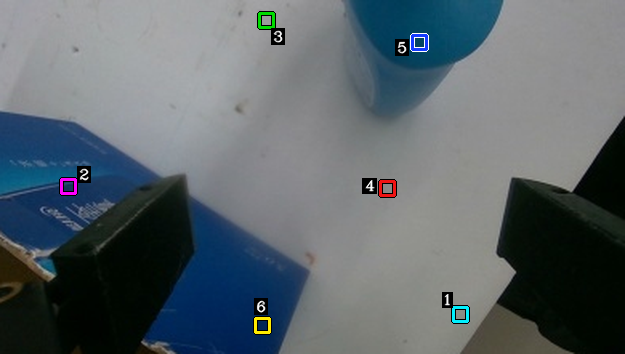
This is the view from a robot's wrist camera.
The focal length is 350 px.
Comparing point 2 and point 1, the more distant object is point 1.
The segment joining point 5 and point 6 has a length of 155 mm.
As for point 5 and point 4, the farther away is point 4.
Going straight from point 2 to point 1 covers 293 mm.
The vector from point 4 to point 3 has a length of 165 mm.
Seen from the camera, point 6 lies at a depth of 185 mm.
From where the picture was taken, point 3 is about 277 mm away.
